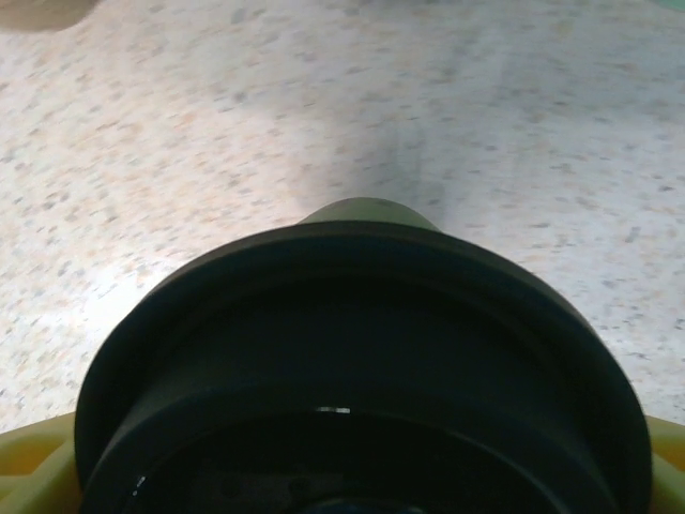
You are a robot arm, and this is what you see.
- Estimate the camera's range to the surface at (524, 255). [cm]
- 20.1 cm
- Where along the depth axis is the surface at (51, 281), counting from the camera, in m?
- 0.216 m
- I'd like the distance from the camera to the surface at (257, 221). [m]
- 0.201 m
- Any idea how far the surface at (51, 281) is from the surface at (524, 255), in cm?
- 24.0 cm
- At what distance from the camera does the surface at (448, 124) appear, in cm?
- 18.5 cm
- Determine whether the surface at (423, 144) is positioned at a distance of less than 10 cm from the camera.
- No
